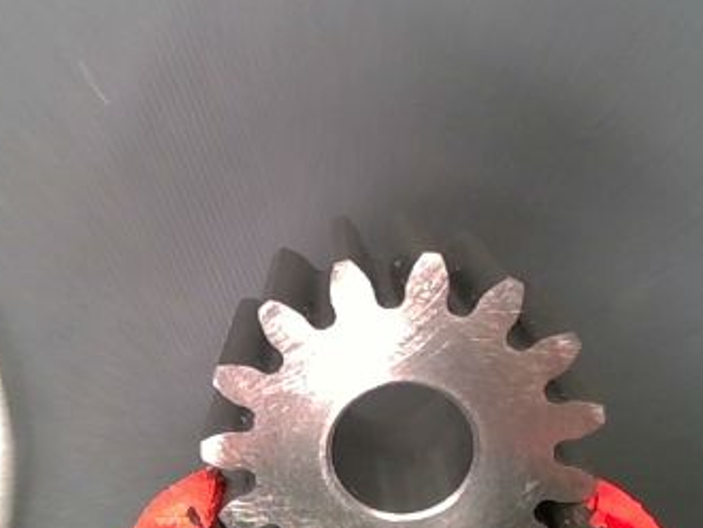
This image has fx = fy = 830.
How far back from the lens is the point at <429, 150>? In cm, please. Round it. roughly 14 centimeters
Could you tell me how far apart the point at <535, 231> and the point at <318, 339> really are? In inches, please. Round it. roughly 3 inches
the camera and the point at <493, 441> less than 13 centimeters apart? yes
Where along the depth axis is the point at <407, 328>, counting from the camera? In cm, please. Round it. roughly 8 centimeters
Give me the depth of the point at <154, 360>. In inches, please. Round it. roughly 6 inches
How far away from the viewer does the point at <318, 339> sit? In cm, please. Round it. roughly 8 centimeters
